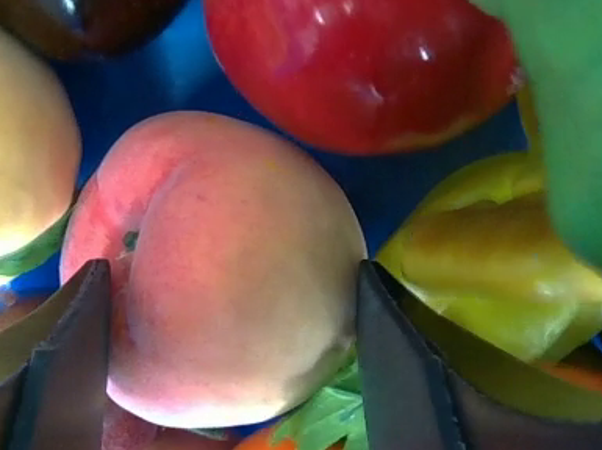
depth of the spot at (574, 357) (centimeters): 15.6
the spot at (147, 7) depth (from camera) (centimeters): 13.9
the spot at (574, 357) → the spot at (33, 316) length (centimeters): 12.6
